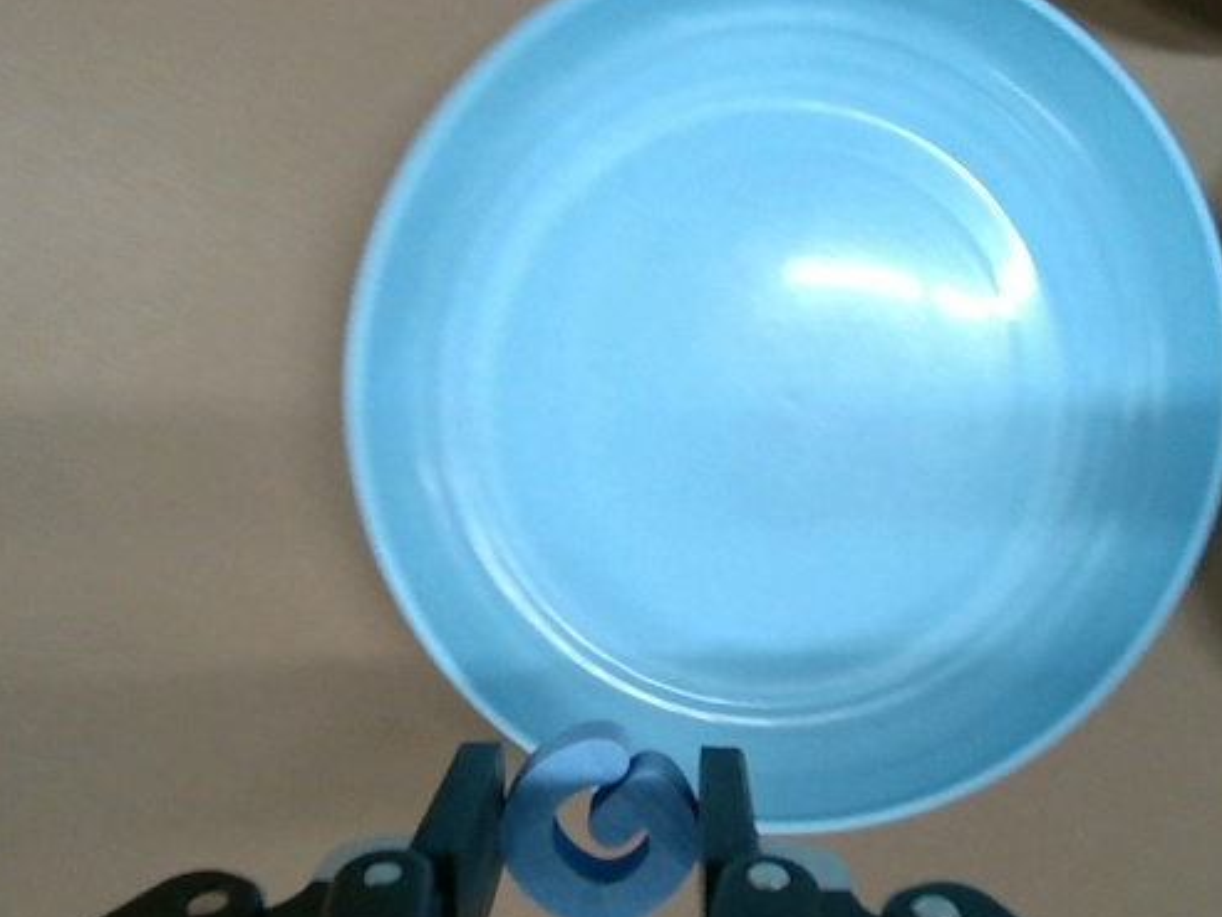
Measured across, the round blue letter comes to 0.031 m.
